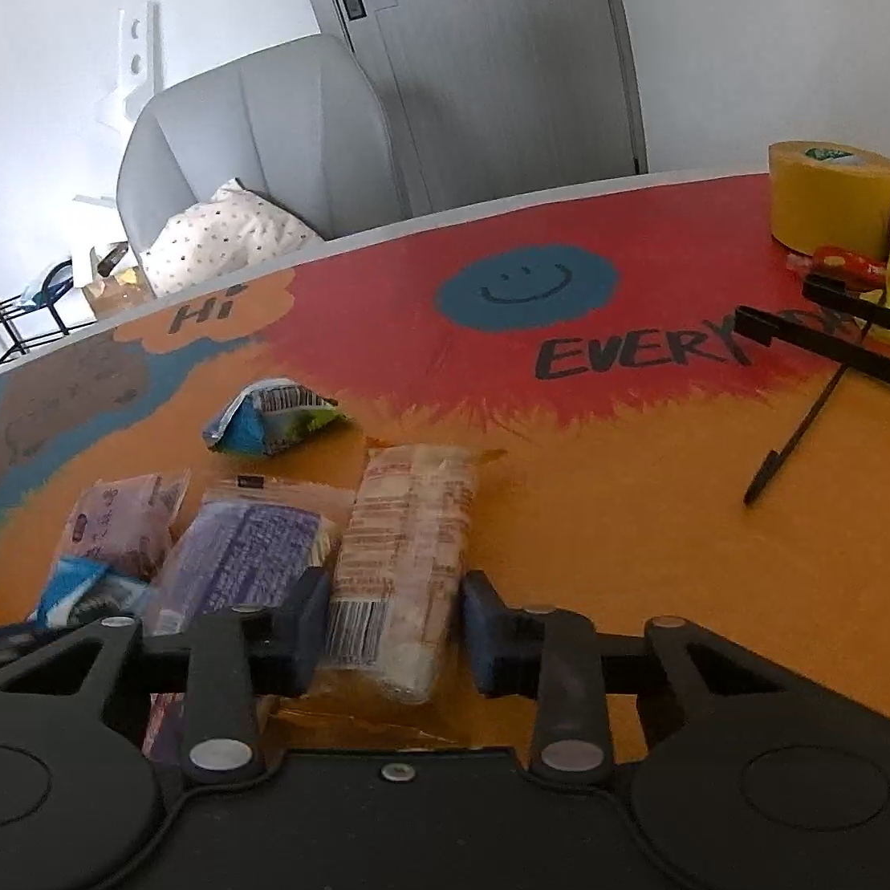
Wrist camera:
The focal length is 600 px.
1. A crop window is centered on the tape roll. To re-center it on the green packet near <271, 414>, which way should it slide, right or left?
left
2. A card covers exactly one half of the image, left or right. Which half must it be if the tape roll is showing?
left
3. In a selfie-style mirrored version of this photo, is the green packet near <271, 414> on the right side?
yes
